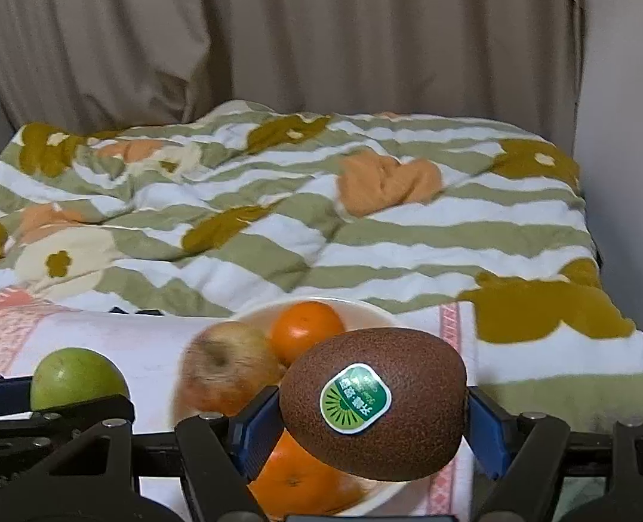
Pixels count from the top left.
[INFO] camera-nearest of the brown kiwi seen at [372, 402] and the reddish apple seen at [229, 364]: the brown kiwi
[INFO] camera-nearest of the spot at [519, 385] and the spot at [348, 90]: the spot at [519, 385]
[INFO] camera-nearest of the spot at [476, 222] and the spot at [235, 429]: the spot at [235, 429]
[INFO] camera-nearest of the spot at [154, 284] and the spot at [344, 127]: the spot at [154, 284]
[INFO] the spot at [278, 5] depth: 122 centimeters
